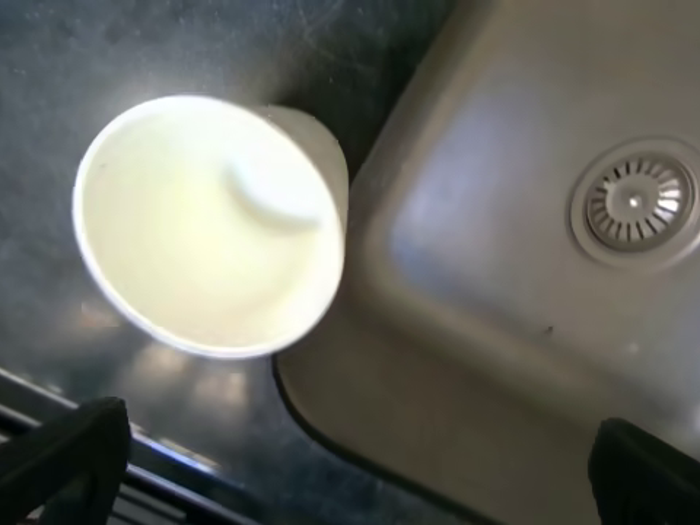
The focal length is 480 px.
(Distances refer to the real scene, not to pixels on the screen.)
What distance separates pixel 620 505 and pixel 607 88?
17.2cm

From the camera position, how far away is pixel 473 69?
0.647ft

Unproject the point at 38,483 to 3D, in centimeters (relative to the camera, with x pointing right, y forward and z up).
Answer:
(-4.7, 7.2, -3.3)

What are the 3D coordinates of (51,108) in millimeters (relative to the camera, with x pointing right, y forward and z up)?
(-134, 217, 69)

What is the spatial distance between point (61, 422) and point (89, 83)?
0.18m

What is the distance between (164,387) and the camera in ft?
0.91

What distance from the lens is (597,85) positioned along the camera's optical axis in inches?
7.72

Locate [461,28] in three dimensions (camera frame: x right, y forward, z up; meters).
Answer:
(0.045, 0.189, 0.093)

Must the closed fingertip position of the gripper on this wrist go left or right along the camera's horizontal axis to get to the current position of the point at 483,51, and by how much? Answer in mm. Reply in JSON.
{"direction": "right", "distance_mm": 52}

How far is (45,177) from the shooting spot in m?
0.23

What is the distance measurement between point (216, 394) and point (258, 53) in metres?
0.18

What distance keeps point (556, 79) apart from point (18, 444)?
0.695 feet

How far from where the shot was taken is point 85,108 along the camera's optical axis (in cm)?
21.4

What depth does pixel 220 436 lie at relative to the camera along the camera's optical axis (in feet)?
0.95

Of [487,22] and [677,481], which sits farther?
[487,22]

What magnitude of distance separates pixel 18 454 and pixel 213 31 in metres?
0.17

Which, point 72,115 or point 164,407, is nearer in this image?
point 72,115

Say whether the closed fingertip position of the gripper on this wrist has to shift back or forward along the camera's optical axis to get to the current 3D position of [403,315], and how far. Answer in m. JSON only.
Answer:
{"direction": "forward", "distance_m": 0.150}

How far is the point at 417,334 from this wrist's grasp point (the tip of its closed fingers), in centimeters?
15.6

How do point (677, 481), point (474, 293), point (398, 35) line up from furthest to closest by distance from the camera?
point (474, 293) → point (398, 35) → point (677, 481)

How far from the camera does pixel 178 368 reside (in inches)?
10.59

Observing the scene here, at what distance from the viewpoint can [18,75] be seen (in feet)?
0.70

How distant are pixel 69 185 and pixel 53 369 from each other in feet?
0.39

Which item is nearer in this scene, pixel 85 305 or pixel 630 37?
pixel 630 37

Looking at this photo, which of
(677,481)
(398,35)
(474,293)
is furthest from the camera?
(474,293)

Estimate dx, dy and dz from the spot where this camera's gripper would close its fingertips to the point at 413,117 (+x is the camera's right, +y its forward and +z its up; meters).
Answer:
(0.024, 0.107, 0.092)

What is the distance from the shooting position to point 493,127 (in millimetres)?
207
